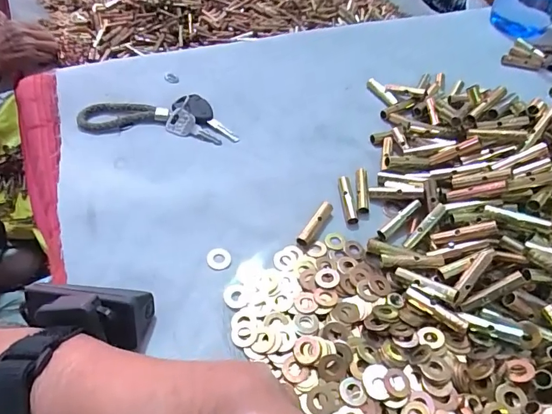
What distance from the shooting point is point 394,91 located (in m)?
0.448

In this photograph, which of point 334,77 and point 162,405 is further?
point 334,77

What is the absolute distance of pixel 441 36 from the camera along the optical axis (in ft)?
1.746

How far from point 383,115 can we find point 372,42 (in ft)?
0.424

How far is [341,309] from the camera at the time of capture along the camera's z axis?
28.2 cm

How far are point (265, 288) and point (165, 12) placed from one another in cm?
73.1

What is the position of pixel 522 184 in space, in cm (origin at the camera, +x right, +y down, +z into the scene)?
(18.6, -1.7, 32.1)

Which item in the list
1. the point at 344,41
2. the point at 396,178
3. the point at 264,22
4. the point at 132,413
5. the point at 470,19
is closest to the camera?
the point at 132,413

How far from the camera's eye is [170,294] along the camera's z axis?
11.26 inches

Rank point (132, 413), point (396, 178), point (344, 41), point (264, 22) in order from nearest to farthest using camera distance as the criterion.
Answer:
point (132, 413), point (396, 178), point (344, 41), point (264, 22)

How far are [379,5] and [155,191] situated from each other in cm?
91.3

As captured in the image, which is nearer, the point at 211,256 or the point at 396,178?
the point at 211,256

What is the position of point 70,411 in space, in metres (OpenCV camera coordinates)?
(-0.089, 0.088, 0.183)

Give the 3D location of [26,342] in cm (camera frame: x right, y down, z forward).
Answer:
(-12.3, 6.7, 21.0)

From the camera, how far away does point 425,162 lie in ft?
1.213

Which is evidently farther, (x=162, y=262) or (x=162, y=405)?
(x=162, y=262)

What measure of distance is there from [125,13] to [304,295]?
31.27 inches

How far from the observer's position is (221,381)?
0.187m

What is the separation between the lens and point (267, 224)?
1.088ft

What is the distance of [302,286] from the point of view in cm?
29.6

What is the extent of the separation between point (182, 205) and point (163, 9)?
26.09 inches

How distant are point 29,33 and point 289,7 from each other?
0.502 m

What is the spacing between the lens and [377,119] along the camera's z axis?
0.430 m
